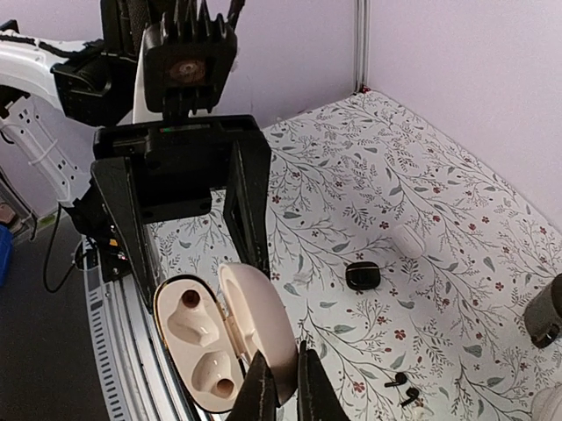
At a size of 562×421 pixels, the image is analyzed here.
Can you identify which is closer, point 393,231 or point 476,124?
point 393,231

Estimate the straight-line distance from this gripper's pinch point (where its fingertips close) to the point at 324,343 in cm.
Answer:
33.1

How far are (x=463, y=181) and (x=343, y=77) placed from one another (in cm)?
48.5

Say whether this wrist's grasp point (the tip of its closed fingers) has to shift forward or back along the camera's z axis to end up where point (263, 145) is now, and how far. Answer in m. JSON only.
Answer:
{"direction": "forward", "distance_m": 0.080}

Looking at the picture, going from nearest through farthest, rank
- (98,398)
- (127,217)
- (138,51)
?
(127,217) < (138,51) < (98,398)

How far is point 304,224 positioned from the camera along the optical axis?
0.529 meters

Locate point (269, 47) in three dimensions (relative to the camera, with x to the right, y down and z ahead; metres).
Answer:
(-0.032, -0.398, 0.667)

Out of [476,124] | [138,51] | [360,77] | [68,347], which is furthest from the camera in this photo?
[360,77]

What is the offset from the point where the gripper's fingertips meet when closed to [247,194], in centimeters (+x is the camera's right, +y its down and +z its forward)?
(-2.0, -6.0, 6.5)

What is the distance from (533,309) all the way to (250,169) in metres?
0.473

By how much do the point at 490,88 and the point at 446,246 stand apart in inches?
13.98

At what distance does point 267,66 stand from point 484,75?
1.693ft

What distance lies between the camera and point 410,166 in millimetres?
597

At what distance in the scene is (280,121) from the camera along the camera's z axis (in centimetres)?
82.8

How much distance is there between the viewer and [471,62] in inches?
19.70

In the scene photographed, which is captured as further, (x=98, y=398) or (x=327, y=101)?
(x=327, y=101)

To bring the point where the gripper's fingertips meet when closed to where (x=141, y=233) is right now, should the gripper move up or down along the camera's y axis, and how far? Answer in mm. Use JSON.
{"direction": "up", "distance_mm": 40}

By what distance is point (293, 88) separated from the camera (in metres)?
0.782

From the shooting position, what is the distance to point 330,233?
0.511m

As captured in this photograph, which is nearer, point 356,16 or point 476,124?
point 476,124

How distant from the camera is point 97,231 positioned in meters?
0.461

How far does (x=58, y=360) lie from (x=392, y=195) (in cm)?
70.1

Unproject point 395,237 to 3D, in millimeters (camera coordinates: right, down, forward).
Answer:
(196, 49, 490)

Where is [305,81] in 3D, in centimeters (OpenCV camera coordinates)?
(6.5, -35.7, 78.6)

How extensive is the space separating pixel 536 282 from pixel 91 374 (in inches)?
30.41

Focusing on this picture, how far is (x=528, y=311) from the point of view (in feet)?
1.133

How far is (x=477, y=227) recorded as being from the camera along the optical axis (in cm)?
47.8
